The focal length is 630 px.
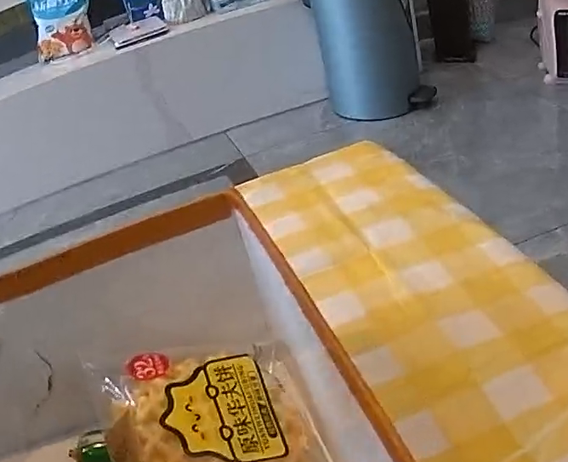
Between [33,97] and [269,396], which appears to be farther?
[33,97]

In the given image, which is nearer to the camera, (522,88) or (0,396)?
(0,396)

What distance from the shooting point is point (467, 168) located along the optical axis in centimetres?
130.1

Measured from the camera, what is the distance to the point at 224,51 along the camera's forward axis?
5.238ft

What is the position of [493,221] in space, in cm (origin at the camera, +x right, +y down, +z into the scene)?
(37.8, -2.5, 111.9)

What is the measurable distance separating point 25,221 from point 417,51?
1.081 m

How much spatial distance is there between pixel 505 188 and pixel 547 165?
13.6 cm

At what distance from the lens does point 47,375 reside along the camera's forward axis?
12.47 inches

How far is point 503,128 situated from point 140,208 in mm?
852

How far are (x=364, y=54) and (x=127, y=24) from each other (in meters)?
0.667

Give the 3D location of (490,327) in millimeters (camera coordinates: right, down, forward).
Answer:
(117, 51, 347)

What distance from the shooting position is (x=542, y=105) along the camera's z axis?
1487 millimetres

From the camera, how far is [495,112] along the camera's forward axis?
1.491m

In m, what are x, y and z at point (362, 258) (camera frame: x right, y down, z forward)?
(0.052, 0.017, 0.427)

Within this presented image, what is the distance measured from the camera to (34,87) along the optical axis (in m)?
1.481

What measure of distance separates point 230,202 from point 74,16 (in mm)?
1516

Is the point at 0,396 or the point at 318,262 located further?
the point at 318,262

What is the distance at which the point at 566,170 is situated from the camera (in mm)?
1228

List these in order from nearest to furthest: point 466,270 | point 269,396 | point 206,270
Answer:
point 269,396 < point 206,270 < point 466,270

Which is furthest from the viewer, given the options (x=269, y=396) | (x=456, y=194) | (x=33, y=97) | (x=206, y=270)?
(x=33, y=97)

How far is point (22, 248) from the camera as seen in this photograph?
140.8 cm

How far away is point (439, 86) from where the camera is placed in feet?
5.503

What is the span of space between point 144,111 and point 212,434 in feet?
4.714
